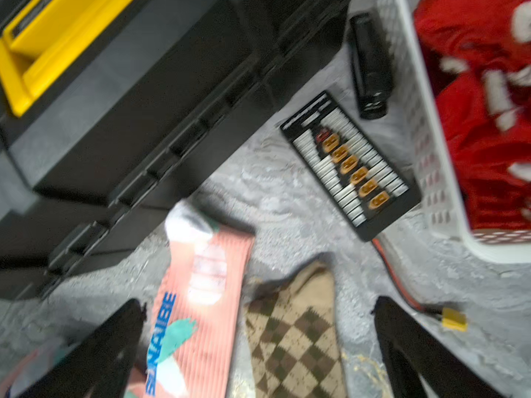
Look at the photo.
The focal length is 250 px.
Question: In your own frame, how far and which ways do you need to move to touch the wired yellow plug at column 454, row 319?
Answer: right: 16.2 cm, down: 11.1 cm and forward: 7.5 cm

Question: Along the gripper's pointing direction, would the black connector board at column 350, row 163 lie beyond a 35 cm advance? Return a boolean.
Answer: false

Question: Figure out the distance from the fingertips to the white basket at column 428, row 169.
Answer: 18.8 cm

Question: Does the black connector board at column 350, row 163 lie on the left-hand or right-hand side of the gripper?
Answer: right

